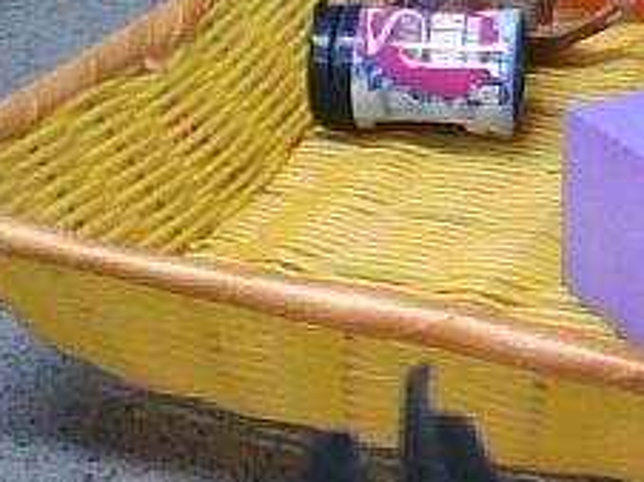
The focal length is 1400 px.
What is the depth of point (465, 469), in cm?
10.3
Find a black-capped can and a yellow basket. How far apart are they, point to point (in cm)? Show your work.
Black-capped can: at (391, 67), depth ≈ 50.8 cm
Yellow basket: at (215, 195), depth ≈ 47.9 cm
Offset across the image ≈ 7.6 cm
Depth offset = 50.8 - 47.9 = 2.9 cm
Straight-line distance = sqrt(offset across the image^2 + depth offset^2) = sqrt(7.6^2 + 2.9^2) = 8.1 cm
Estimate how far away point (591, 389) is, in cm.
30.6
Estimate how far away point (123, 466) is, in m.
0.385
